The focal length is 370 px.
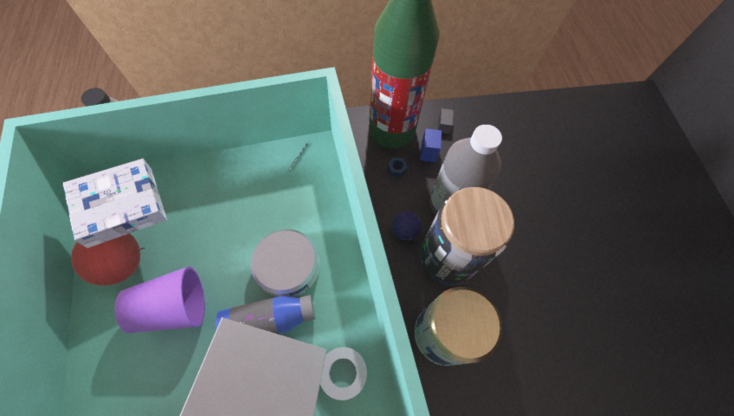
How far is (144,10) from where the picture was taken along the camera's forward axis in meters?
0.743

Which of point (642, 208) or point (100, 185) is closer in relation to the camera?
point (100, 185)

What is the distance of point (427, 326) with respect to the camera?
0.384 m

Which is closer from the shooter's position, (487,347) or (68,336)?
(487,347)

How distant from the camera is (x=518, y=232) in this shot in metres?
0.531

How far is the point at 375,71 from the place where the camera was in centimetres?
46.6

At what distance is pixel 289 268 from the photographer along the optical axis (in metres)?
0.461

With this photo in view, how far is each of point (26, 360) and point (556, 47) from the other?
195.4 centimetres

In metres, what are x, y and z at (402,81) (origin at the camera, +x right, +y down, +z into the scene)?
(0.043, -0.154, 0.452)

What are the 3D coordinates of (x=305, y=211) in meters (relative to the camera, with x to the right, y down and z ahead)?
(-0.088, 0.006, 0.531)

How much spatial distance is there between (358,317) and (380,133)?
268mm

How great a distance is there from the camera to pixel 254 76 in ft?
3.080

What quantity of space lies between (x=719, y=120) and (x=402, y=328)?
0.590 meters

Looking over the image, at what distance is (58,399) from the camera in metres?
0.417

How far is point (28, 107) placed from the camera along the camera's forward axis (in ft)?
4.687

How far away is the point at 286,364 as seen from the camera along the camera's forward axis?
0.361 m

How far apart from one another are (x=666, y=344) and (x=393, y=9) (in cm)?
53.0

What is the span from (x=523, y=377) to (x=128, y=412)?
0.465 m

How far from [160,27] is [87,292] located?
0.582 metres

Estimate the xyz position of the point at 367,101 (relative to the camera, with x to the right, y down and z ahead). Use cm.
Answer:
(0.1, -31.1, 108.5)

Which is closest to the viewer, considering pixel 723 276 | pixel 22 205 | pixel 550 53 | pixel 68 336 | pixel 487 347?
pixel 487 347

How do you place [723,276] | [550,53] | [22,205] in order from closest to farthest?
[22,205]
[723,276]
[550,53]
